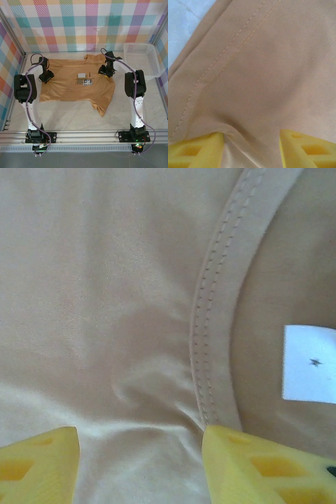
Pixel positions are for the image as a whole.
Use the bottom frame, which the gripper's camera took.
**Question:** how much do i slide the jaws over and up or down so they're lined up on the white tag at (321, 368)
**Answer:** right: 0.058 metres, then up: 0.025 metres

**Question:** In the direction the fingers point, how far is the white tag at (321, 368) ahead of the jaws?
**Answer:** about 0.006 metres

